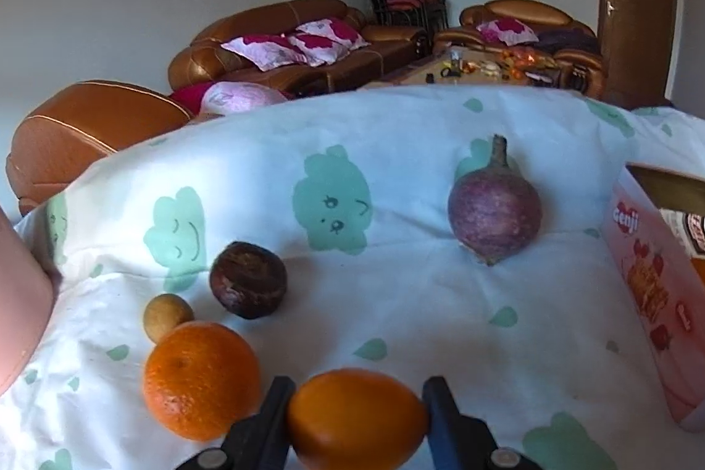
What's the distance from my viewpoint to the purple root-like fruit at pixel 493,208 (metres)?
The distance between the lens and the purple root-like fruit at pixel 493,208 is 0.168 m.
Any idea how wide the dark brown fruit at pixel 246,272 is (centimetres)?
To fit around the dark brown fruit at pixel 246,272, the fingers should spread 3.7 cm.
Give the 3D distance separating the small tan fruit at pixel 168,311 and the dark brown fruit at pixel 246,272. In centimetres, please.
The real-world distance between the small tan fruit at pixel 168,311 and the dark brown fruit at pixel 246,272 is approximately 4.2 cm.
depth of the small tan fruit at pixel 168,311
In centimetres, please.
The small tan fruit at pixel 168,311 lies at roughly 16.1 cm from the camera.
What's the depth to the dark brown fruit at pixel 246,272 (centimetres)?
From the viewpoint of this photo, the dark brown fruit at pixel 246,272 is 16.9 cm away.
